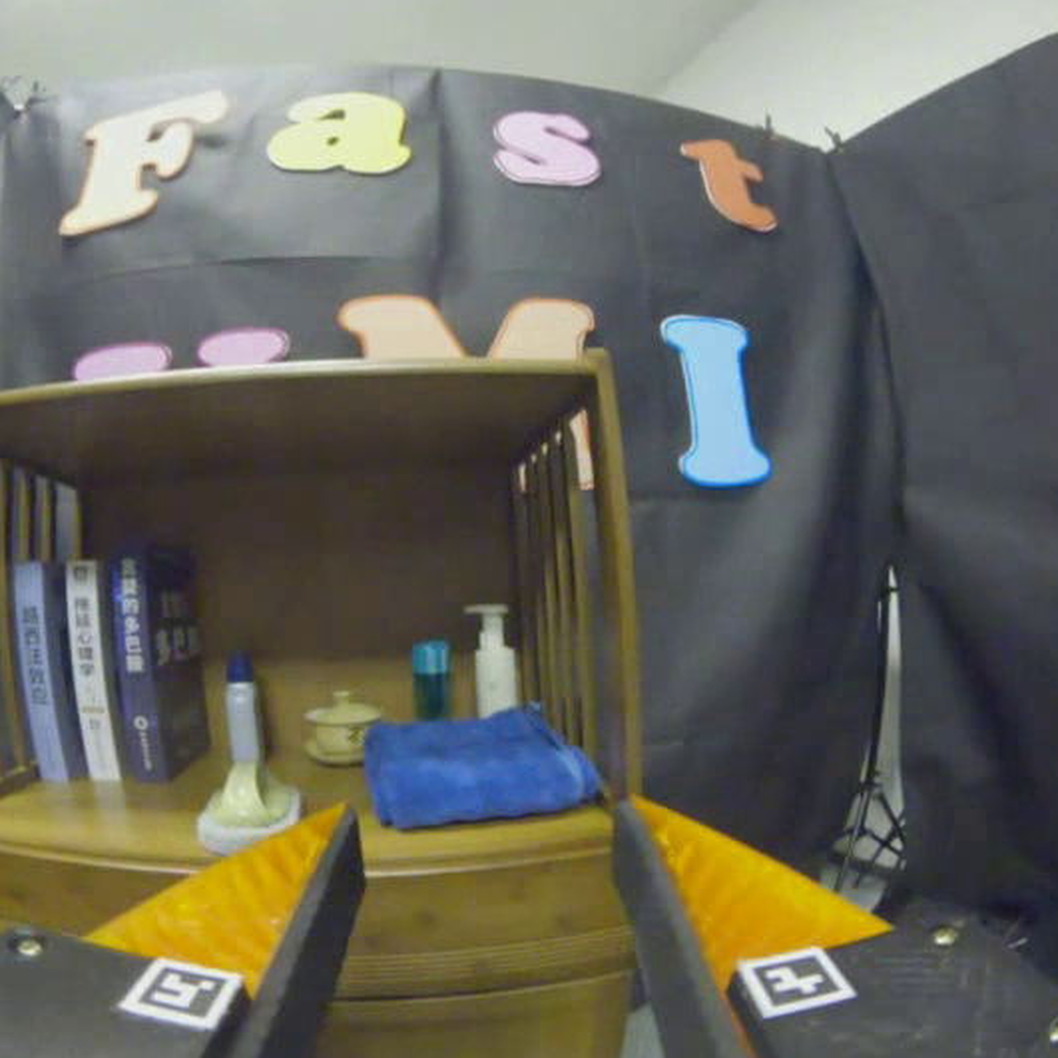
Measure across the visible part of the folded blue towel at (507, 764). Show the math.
Real span ≈ 17.2 cm
Opposite edges: (364, 782), (586, 755)
Span in pixels = √((586 − 364)² + (782 − 755)²) = 224 px
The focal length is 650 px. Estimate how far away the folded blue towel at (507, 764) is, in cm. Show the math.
Depth = focal length × real span ÷ span in pixels = 650 × 17.2 ÷ 224 = 49.9 cm
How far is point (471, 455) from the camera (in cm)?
72.7
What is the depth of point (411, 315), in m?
0.857
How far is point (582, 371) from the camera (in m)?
0.457
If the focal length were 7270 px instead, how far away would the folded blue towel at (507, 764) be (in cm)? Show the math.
Depth = focal length × real span ÷ span in pixels = 7270 × 17.2 ÷ 224 = 558.2 cm
